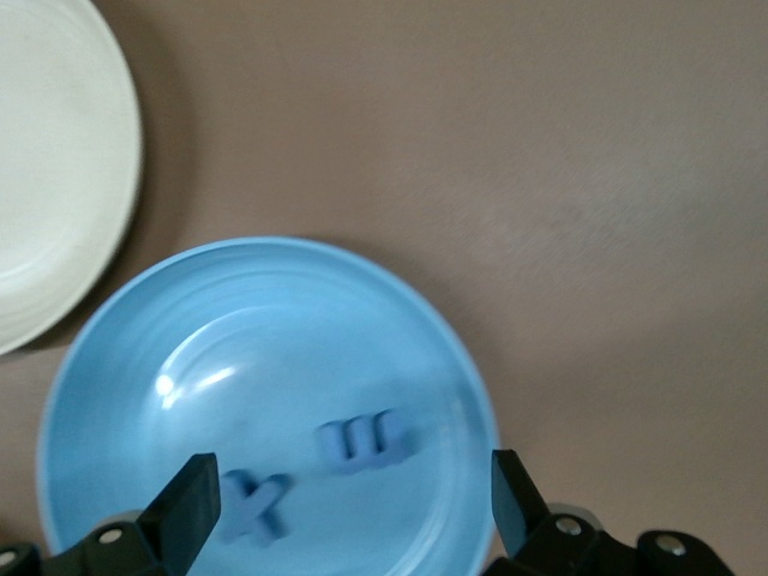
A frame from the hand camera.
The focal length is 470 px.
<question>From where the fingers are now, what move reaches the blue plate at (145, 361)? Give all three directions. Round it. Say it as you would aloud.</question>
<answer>left by ten centimetres; up by two centimetres; forward by six centimetres</answer>
